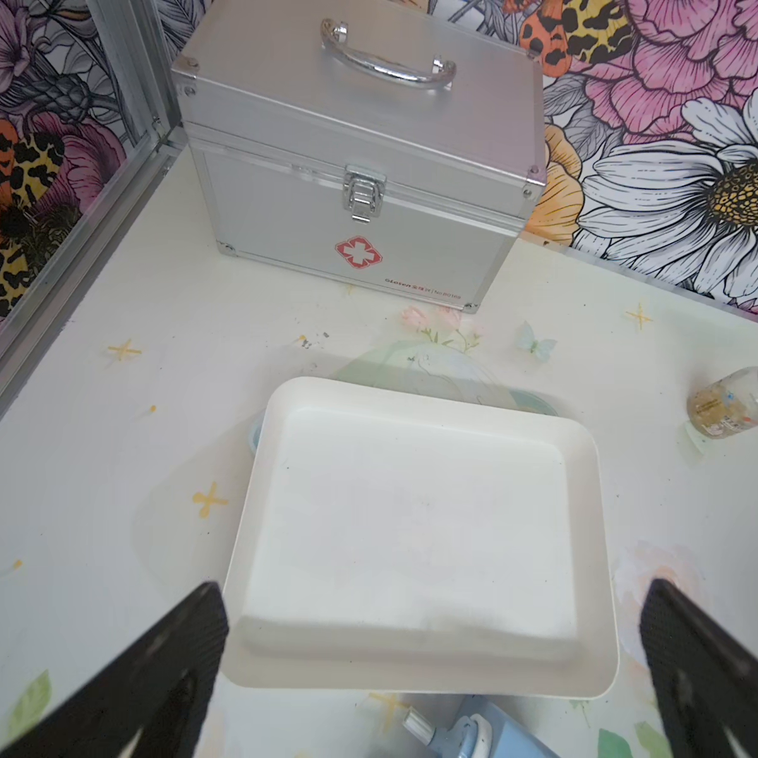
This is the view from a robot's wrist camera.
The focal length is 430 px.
Question: Determine the axial distance between the fingertips and the white box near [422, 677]. Report lengths in centimeters. Answer in JSON.
Answer: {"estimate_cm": 10.8}

Question: Tell me whether the white box is left or right of the end effector. Answer in JSON.
Answer: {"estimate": "left"}

Question: How much up or down, in end-effector terms, separates the jaws' aim from the white box (centimeters)? Answer in JSON. Positive means up.
Answer: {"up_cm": -22.3}

